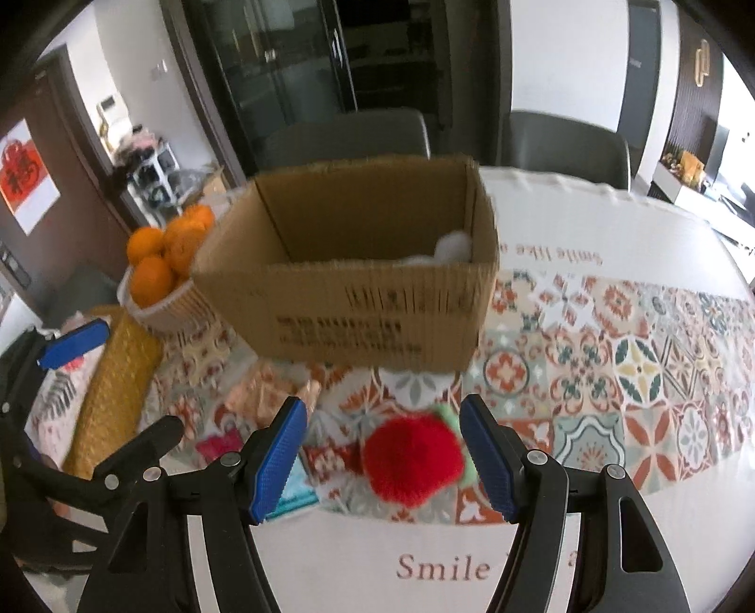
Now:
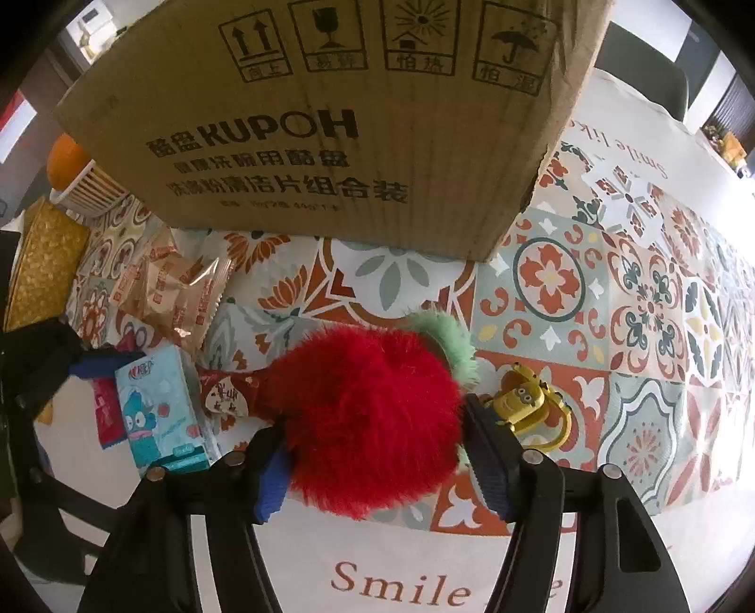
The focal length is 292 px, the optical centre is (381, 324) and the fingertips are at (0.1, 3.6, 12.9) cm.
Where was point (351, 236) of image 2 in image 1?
[390, 365]
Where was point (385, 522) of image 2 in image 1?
[427, 523]
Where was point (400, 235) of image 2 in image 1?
[418, 365]
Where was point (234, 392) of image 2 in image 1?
[335, 457]
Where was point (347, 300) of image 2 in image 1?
[392, 403]
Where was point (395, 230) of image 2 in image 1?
[415, 362]
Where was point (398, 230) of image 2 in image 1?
[417, 363]
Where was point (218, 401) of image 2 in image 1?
[324, 463]
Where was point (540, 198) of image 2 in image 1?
[498, 322]
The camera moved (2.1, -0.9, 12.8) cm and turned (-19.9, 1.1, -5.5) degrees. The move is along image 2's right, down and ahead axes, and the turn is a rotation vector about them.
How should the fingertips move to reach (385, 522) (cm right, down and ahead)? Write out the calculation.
In image 1: (427, 523)
Lens distortion: too large to triangulate
Estimated depth ≈ 12.5 cm
Right of the camera ≈ 0.2 cm
Down from the camera ≈ 10.2 cm
Offset = (right, down, depth) − fingertips = (0.2, 10.2, 12.5) − (0.1, 3.6, 12.9) = (0.1, 6.6, -0.4) cm
If I closed now, would that point be between the fingertips? no
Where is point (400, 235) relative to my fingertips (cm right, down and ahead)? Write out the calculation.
In image 1: (418, 365)
Lens distortion: too large to triangulate
Estimated depth ≈ 14.0 cm
Right of the camera = (x − centre x) × depth ÷ focal length = (400 − 381) × 14.0 ÷ 292 = 0.9 cm
Down from the camera = (y − centre y) × depth ÷ focal length = (235 − 324) × 14.0 ÷ 292 = -4.3 cm
Offset = (right, down, depth) − fingertips = (0.9, -4.3, 14.0) − (0.1, 3.6, 12.9) = (0.8, -7.9, 1.1) cm
If I closed now, would that point be between the fingertips? no
